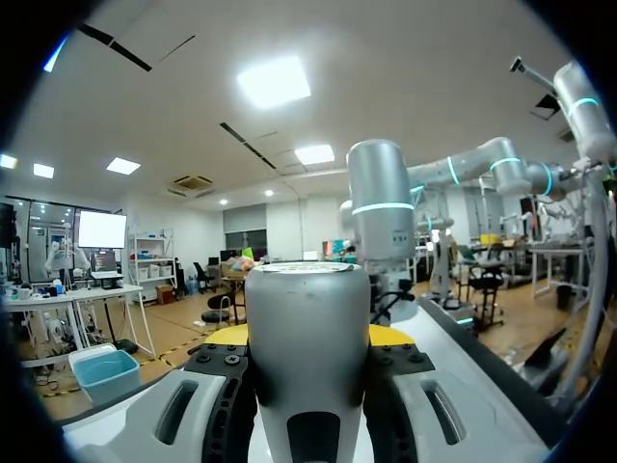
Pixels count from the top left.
Question: From where this photo was taken, how far away is the spot at (478, 284)? Roughly is fine.
Answer: 1.8 meters

Question: From this vantage point, how far off is the spot at (473, 286)? Roughly is fine.
Answer: 1.9 meters

Question: Let me know the depth of the spot at (450, 194). Roughly is fine.
Answer: 4.3 meters

Question: How much is the distance from the spot at (296, 248) to the spot at (473, 286)? Roughly is fine.
Answer: 4.1 meters

Question: How far back from the lens is the spot at (277, 155)? Roughly is fine.
Answer: 3.2 meters

Question: So how far away from us is the spot at (335, 174) in this picture? Roughly is fine.
Answer: 4.0 meters

